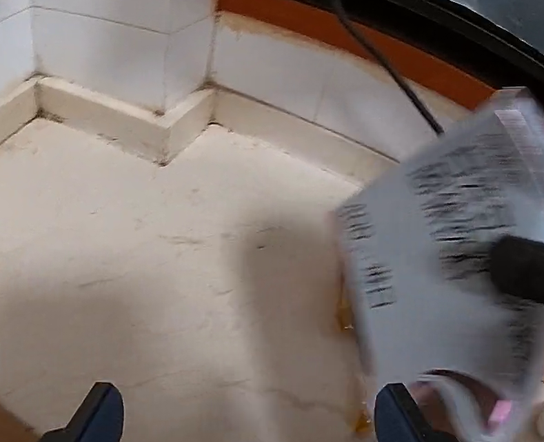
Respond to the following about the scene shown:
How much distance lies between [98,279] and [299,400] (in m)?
0.156

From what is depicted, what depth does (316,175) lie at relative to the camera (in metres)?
0.394

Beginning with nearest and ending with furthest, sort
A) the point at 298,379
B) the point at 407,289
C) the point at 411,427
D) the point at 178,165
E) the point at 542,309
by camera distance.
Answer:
the point at 411,427 → the point at 542,309 → the point at 407,289 → the point at 298,379 → the point at 178,165

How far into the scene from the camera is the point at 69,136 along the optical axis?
36.5 cm

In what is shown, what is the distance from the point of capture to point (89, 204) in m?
0.314

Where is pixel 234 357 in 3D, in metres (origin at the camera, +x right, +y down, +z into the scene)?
(-0.023, 0.084, 0.254)

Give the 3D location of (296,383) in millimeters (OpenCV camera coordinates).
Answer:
(16, 100, 250)

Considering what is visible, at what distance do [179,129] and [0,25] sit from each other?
19.4 cm

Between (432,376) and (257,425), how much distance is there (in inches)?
5.03

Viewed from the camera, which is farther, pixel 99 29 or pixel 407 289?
pixel 99 29

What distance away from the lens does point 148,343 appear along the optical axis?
24.7 cm

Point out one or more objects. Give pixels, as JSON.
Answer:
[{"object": "black cable", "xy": [380, 57]}]

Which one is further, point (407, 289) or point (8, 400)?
point (8, 400)

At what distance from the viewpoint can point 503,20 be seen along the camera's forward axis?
0.192 meters

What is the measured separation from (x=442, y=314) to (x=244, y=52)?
29.9 cm

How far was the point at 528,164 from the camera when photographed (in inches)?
4.62

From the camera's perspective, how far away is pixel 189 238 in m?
0.310

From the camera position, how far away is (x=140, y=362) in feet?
0.778
